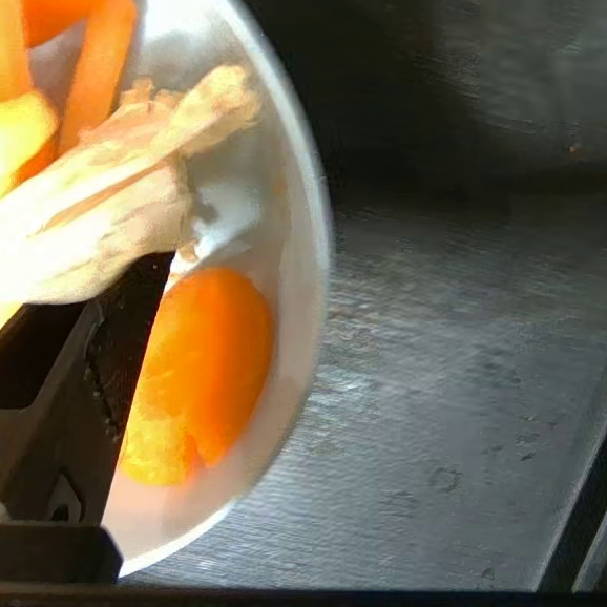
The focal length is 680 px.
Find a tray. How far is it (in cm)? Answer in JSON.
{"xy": [494, 356], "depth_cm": 14.5}
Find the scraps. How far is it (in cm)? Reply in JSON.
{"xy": [201, 367], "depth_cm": 11.5}
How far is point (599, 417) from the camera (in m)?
0.15
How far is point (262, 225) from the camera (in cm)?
12.5
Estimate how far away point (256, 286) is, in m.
0.13
